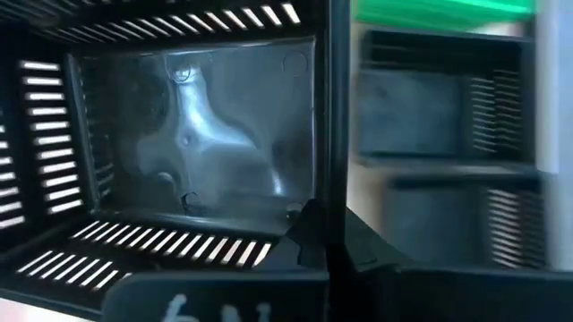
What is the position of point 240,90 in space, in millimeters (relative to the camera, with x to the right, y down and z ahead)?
(-30, -45, 181)

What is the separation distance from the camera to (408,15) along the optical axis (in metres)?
0.264

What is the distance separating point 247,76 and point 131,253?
13.1 cm

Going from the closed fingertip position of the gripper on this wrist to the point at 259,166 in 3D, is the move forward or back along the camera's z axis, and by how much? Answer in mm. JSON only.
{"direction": "forward", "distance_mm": 76}

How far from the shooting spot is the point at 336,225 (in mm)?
78

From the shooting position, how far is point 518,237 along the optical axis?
286 millimetres

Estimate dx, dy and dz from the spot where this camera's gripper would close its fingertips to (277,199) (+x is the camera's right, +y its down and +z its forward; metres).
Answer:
(-0.018, 0.005, 0.075)

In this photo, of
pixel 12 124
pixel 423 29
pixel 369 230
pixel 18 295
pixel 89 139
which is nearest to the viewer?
pixel 369 230

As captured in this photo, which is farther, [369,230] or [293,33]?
[293,33]

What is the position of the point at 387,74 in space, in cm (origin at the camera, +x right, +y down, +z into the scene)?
(10.0, -9.0, 29.2)

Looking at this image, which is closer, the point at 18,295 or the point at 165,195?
the point at 18,295

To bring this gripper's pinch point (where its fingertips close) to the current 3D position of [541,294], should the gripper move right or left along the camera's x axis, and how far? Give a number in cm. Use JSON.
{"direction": "right", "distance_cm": 1.9}

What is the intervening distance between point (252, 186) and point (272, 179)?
0.015 meters

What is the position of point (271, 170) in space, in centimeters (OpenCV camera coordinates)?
(-1.1, 0.5, 18.3)

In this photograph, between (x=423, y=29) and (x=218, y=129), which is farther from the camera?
(x=423, y=29)

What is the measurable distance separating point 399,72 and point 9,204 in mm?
332

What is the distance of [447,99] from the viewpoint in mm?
299

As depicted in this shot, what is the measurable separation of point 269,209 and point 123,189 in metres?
0.119

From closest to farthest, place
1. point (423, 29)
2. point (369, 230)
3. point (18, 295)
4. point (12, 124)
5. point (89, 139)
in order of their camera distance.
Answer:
1. point (369, 230)
2. point (18, 295)
3. point (12, 124)
4. point (89, 139)
5. point (423, 29)

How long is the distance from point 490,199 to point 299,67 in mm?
259

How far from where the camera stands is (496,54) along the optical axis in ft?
0.884

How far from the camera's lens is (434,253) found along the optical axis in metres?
0.294

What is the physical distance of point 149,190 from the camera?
212mm

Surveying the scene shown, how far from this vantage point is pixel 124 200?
0.219 metres

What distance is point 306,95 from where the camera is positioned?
0.170 metres

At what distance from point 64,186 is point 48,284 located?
78mm

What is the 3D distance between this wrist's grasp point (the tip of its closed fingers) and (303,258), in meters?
0.048
